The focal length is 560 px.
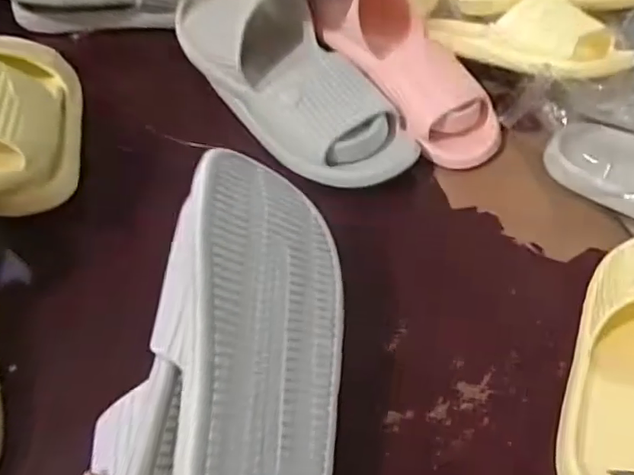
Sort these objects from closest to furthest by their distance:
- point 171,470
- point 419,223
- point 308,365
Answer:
1. point 171,470
2. point 308,365
3. point 419,223

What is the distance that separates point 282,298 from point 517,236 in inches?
9.51

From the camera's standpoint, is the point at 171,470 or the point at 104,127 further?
the point at 104,127

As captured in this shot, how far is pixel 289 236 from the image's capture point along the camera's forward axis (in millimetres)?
381

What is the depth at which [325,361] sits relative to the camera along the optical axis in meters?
0.355

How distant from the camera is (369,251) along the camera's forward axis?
17.84 inches

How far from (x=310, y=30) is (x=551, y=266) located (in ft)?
1.101

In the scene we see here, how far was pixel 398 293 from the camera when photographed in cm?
43.6

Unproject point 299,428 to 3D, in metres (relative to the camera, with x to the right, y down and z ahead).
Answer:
(-0.008, 0.112, 0.327)

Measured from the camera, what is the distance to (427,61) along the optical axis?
1.839ft

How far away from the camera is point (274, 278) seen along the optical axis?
35.4 cm

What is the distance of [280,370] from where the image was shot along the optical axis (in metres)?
0.333

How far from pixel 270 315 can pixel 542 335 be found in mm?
220

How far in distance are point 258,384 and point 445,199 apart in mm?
267

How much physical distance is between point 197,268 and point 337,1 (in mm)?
361

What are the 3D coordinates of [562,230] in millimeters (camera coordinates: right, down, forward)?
(226, -7, 477)

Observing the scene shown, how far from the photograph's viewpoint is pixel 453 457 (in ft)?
1.201

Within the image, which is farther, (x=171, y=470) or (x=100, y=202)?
(x=100, y=202)

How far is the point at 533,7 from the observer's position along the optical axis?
1.738 ft

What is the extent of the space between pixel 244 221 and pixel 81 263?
7.66 inches

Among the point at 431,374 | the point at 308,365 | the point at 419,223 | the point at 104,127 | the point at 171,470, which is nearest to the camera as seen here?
the point at 171,470

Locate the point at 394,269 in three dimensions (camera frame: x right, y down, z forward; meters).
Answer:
(0.066, 0.027, 0.448)

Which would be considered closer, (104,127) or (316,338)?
(316,338)
